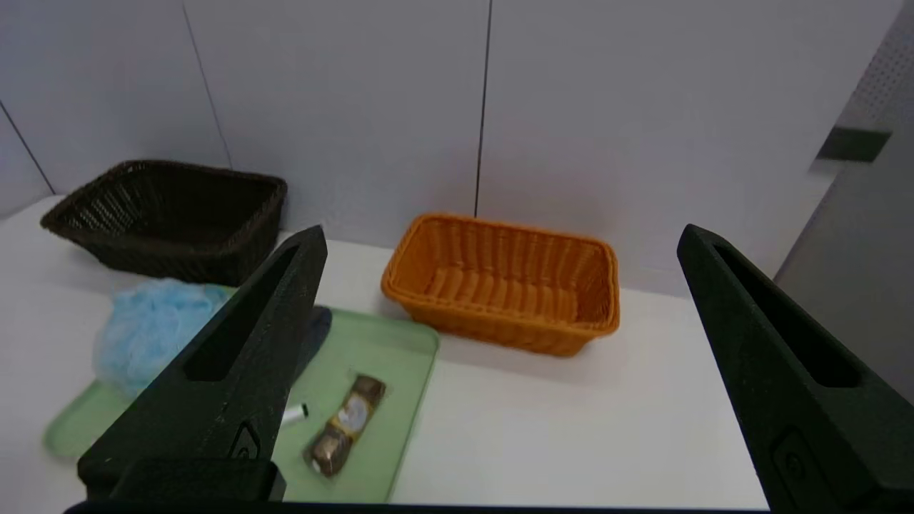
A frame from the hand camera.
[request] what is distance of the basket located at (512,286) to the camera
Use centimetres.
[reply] Approximately 70.3 cm.
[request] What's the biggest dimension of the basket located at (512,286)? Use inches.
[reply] Approximately 11.6 in.
